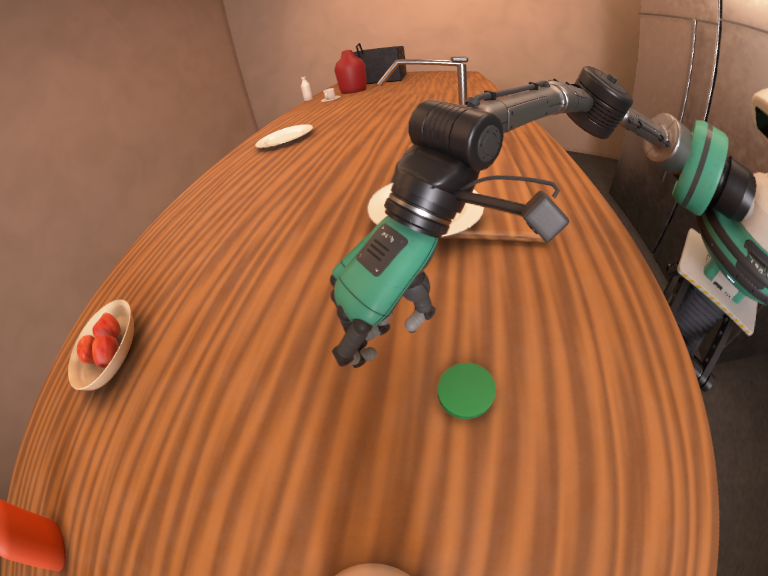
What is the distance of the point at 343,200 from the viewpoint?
0.64 meters

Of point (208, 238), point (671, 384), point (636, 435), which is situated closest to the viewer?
point (636, 435)

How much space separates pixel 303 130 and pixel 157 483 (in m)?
1.28

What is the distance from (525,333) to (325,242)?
38.2 cm

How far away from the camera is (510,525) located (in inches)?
8.11

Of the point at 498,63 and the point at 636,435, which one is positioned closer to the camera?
the point at 636,435

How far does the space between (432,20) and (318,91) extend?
5.077 feet

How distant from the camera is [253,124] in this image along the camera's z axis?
10.428 ft

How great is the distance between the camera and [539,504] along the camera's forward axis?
214 mm

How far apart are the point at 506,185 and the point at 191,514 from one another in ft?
2.62

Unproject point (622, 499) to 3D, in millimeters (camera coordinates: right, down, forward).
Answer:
(267, 236, 186)

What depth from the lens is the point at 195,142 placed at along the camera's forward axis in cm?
228.8

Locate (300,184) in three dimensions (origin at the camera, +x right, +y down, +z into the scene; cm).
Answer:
(-22.7, -28.1, 73.8)

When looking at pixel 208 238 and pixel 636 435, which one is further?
pixel 208 238

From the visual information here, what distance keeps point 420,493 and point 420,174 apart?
300 mm

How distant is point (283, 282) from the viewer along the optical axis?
48.2 centimetres

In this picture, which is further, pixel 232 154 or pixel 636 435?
pixel 232 154

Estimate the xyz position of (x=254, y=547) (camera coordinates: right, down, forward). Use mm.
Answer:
(-142, 285, 208)

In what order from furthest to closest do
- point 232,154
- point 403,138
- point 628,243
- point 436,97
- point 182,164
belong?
point 182,164 → point 436,97 → point 232,154 → point 403,138 → point 628,243

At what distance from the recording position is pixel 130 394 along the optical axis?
0.35m

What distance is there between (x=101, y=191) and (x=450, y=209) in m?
2.55

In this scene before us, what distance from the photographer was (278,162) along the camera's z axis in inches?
35.33

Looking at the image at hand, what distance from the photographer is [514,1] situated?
171.2 cm
